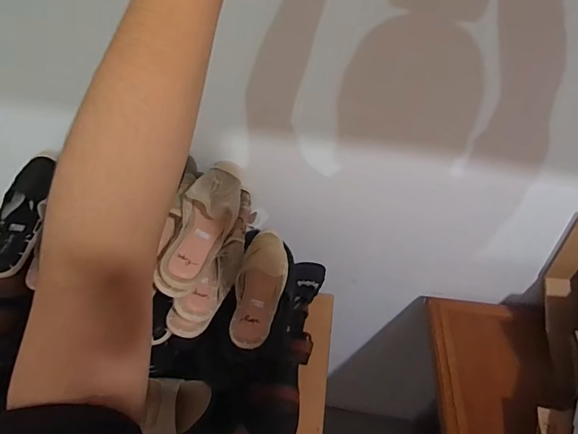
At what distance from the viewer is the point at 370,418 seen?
4.226ft

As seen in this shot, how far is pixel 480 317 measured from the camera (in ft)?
2.933

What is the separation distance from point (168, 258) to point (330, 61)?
378mm

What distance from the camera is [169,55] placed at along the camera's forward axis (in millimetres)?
207

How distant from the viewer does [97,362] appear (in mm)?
239

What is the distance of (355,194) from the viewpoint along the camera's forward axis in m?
0.755

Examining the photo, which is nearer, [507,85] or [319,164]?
[507,85]

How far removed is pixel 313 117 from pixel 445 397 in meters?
0.564

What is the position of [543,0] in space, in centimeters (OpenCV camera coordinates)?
(32.3, -27.4, 52.0)

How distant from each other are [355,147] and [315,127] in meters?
0.076

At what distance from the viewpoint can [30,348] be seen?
23.9cm

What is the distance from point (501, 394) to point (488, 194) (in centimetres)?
37.9

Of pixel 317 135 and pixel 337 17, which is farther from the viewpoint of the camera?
pixel 317 135

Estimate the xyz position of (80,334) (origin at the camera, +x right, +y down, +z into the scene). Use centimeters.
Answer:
(-12.0, 6.8, 23.7)

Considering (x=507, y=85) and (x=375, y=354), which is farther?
(x=375, y=354)

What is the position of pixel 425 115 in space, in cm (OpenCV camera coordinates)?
(21.5, -16.0, 64.7)

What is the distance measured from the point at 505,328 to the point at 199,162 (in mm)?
722

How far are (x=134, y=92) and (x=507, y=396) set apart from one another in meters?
0.838

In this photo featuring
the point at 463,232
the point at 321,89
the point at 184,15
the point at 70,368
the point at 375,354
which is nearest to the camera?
the point at 184,15

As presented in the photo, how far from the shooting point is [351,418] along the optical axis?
129.6 centimetres

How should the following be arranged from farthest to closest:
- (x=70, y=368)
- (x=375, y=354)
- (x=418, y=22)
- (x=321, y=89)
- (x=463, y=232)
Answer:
(x=375, y=354) → (x=463, y=232) → (x=321, y=89) → (x=418, y=22) → (x=70, y=368)

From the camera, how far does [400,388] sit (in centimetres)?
129.0

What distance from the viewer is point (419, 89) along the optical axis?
0.619 m
